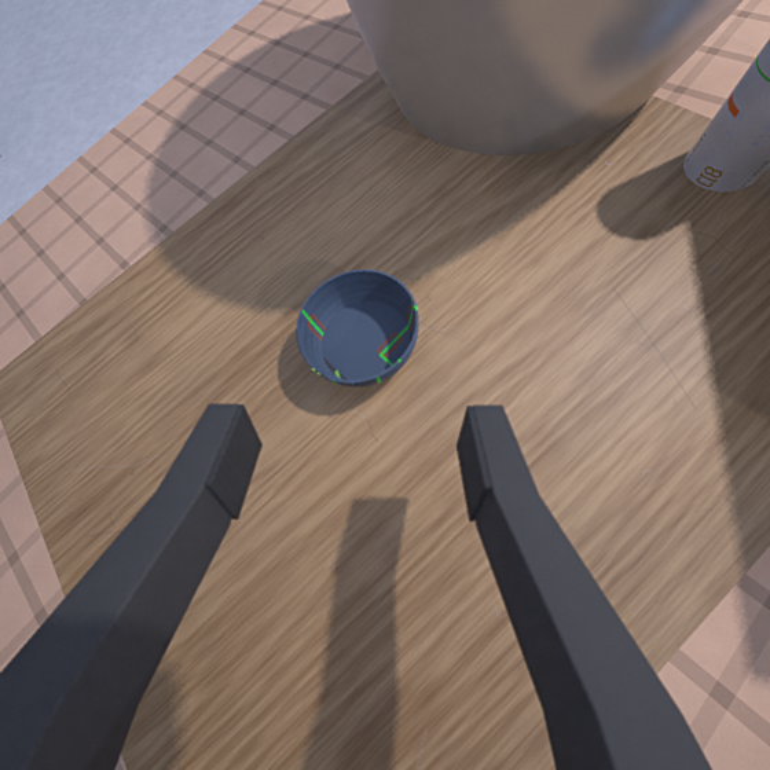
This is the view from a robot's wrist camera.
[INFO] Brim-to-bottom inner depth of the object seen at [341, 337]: 2.0 cm
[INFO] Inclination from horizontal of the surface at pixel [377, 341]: 0 deg
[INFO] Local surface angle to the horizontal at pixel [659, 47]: 73 deg
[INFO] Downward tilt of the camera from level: 69 deg
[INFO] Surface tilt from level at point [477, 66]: 73 deg
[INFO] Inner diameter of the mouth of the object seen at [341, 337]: 6.1 cm
